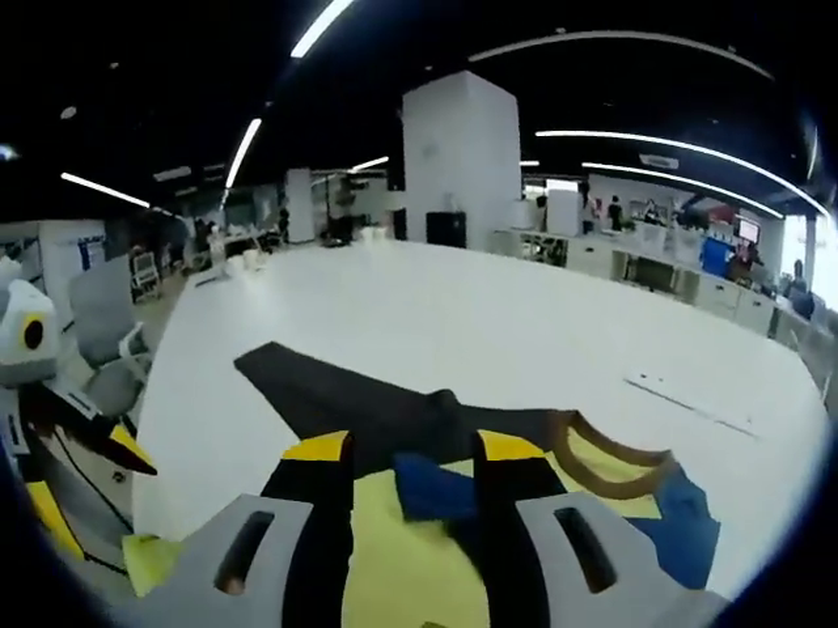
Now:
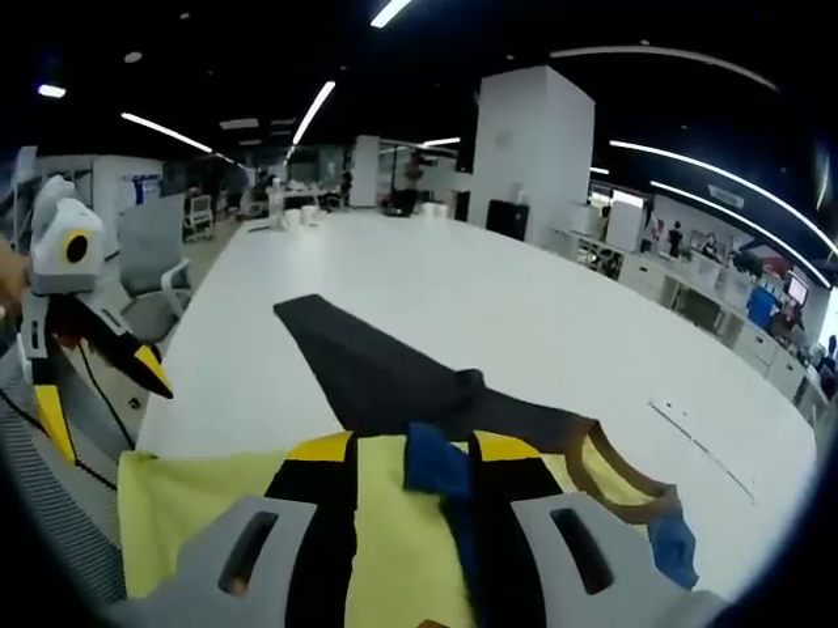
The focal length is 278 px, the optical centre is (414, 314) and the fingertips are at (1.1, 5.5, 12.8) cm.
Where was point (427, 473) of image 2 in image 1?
[422, 501]
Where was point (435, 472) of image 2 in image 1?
[430, 499]
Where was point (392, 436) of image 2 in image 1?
[380, 472]
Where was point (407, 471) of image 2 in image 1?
[403, 504]
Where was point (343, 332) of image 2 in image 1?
[307, 376]
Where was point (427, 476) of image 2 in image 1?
[423, 504]
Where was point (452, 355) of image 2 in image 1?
[419, 380]
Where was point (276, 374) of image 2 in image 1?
[251, 431]
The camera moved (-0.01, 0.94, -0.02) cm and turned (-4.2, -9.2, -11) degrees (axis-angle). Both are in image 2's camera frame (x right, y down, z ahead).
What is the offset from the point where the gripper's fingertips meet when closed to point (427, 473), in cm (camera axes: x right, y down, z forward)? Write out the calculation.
Match in image 1: (422, 501)
Lens distortion: too large to triangulate
Depth by eye ≈ 18.0 cm
Right of the camera ≈ 1.0 cm
Down from the camera ≈ 11.7 cm
From the fingertips = (right, down, depth) - fingertips = (1.0, 11.7, 18.0) - (1.1, 5.5, 12.8) = (-0.1, 6.2, 5.2) cm
Would the fingertips close on that exact spot? no
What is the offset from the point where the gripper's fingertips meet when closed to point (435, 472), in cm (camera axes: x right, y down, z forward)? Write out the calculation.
Match in image 1: (430, 499)
Lens distortion: too large to triangulate
Depth by eye ≈ 18.1 cm
Right of the camera ≈ 1.6 cm
Down from the camera ≈ 11.7 cm
From the fingertips = (right, down, depth) - fingertips = (1.6, 11.7, 18.1) - (1.1, 5.5, 12.8) = (0.5, 6.2, 5.3) cm
Would the fingertips close on that exact spot? no
